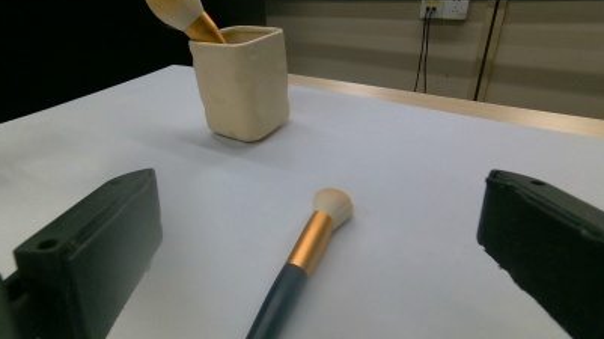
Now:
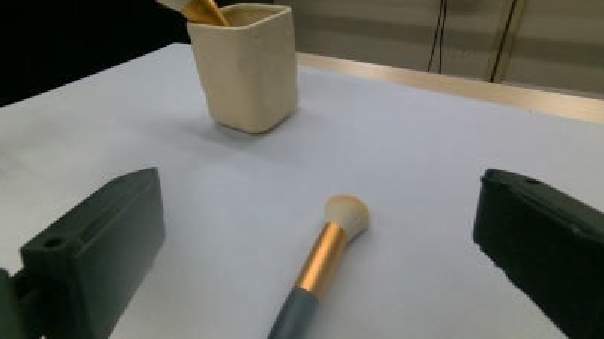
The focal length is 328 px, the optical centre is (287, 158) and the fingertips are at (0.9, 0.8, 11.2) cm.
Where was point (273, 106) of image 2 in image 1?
[266, 117]
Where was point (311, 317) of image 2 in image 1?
[299, 292]
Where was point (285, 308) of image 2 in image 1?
[275, 284]
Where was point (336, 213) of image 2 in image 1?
[323, 202]
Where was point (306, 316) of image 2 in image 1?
[295, 290]
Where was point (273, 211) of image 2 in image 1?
[266, 206]
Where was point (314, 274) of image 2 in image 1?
[303, 254]
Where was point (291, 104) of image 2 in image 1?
[283, 116]
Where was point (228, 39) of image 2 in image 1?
[226, 55]
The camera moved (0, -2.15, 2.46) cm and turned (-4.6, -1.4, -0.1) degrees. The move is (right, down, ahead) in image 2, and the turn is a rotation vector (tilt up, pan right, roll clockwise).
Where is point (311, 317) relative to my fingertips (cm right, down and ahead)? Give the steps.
Match in image 1: (299, 292)
Lens distortion: small
Without the rotation = (299, 292) rotated by (4.6, 1.4, 0.1) degrees = (306, 262)
Shift in y = 262 - 317 = -55 px
Pixels from centre = 262 - 158 = 104 px
Depth = (focal length * move down - pixels from centre * move ahead) / shift = (328 * (-2.15) - 104 * 2.46) / (-55) = (-705.2 - 255.84) / (-55) = -961.04 / (-55) = 17.5 cm
Right of the camera = (x - centre x) * depth / focal length = (311 - 287) * 17.5 / 328 = 1.3 cm
Down from the camera = (y - centre y) * depth / focal length = (317 - 158) * 17.5 / 328 = 8.5 cm
From the fingertips = (right, down, depth) - fingertips = (1.3, 8.5, 17.5) - (0.9, 0.8, 11.2) = (0.4, 7.7, 6.3) cm
Between the fingers? no
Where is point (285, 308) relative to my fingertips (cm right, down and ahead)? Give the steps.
Match in image 1: (275, 284)
Lens distortion: small
Without the rotation = (275, 284) rotated by (4.6, 1.4, 0.1) degrees = (283, 255)
Shift in y = 255 - 308 = -53 px
Pixels from centre = 255 - 158 = 97 px
Depth = (focal length * move down - pixels from centre * move ahead) / shift = (328 * (-2.15) - 97 * 2.46) / (-53) = (-705.2 - 238.62) / (-53) = -943.82 / (-53) = 17.8 cm
Right of the camera = (x - centre x) * depth / focal length = (285 - 287) * 17.8 / 328 = -0.1 cm
Down from the camera = (y - centre y) * depth / focal length = (308 - 158) * 17.8 / 328 = 8.1 cm
From the fingertips = (right, down, depth) - fingertips = (-0.1, 8.1, 17.8) - (0.9, 0.8, 11.2) = (-1.0, 7.3, 6.6) cm
Between the fingers? no
